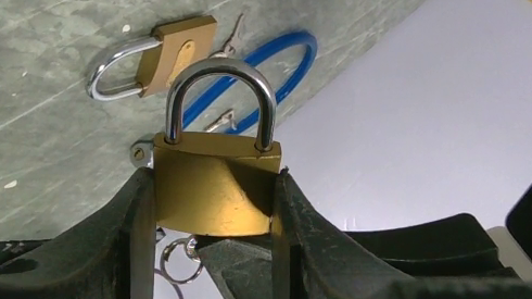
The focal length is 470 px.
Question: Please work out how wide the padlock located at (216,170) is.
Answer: 0.04 metres

